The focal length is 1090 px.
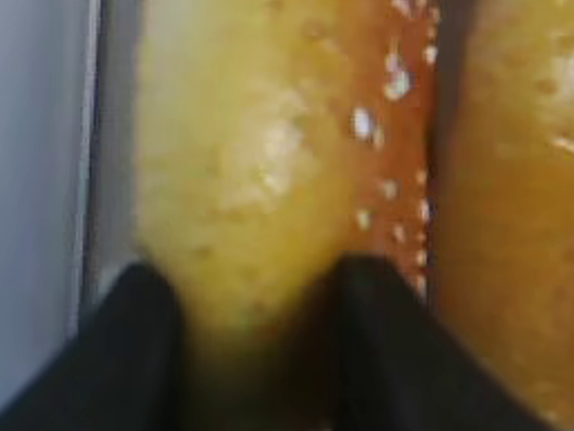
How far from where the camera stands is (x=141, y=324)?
0.100 metres

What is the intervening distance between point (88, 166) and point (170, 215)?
0.268 ft

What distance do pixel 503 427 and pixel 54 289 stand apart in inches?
4.76

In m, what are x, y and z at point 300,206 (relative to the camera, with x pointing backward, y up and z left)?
(-0.111, 0.001, -0.001)

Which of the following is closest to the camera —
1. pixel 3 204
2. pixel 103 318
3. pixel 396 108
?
pixel 103 318

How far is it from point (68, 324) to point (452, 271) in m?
0.077

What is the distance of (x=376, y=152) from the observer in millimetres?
122

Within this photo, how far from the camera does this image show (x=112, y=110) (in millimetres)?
186

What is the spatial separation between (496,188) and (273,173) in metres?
0.043

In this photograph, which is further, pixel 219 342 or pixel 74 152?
pixel 74 152

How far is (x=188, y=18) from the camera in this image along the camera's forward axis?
111mm

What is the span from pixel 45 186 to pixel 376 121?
81mm

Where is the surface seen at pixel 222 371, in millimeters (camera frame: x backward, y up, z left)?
(-111, -16, 7)

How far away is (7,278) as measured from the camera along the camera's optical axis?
186 millimetres

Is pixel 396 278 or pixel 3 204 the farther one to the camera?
pixel 3 204

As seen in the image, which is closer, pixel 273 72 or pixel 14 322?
pixel 273 72

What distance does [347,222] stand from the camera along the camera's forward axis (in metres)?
0.116

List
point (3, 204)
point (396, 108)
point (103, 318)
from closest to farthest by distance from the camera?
point (103, 318), point (396, 108), point (3, 204)

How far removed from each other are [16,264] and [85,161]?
2.1 cm

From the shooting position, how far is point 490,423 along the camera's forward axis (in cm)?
8.4

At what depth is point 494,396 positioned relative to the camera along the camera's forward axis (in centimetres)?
8.9

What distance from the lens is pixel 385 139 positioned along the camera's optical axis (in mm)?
124

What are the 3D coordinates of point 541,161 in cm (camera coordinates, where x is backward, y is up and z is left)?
(-13.9, 0.7, -3.2)
